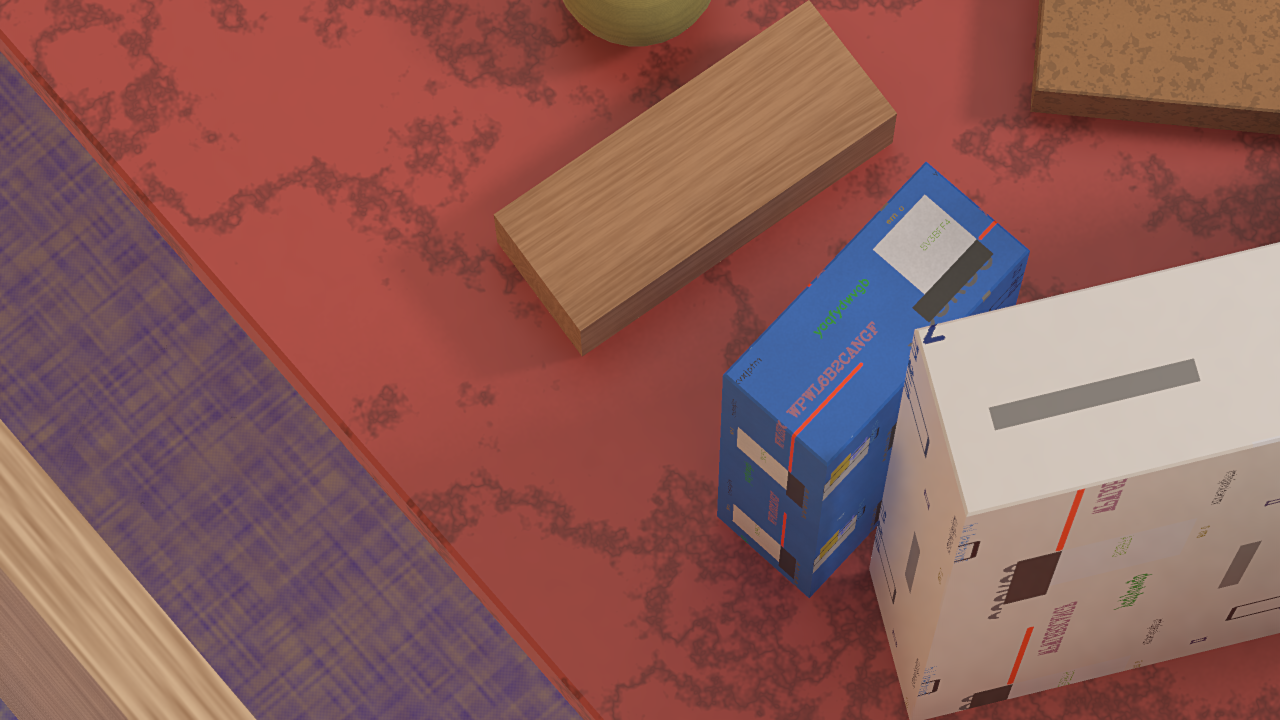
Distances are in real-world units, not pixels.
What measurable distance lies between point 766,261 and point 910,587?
0.18 metres

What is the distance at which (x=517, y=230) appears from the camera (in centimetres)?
145.8

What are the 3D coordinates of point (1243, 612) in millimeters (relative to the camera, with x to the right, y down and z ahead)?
(193, 81, 1399)

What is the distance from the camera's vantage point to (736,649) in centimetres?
145.0

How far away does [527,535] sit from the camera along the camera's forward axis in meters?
1.46

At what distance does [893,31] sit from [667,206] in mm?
112

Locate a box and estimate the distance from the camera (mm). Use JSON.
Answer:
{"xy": [850, 375], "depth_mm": 1292}

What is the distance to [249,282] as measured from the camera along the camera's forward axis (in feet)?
4.88

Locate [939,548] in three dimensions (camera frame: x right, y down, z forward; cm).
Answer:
(8.5, 5.4, 124.5)

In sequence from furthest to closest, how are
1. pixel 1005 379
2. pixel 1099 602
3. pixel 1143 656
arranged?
pixel 1143 656 > pixel 1099 602 > pixel 1005 379

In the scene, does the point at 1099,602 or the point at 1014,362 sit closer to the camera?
the point at 1014,362

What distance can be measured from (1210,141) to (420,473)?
294 millimetres

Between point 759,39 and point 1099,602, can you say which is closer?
point 1099,602

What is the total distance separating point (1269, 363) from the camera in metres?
1.18

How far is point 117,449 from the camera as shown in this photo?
2.21 m

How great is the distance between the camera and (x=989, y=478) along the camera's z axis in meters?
1.17

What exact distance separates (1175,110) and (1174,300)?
311 millimetres

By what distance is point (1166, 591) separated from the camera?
1334 mm
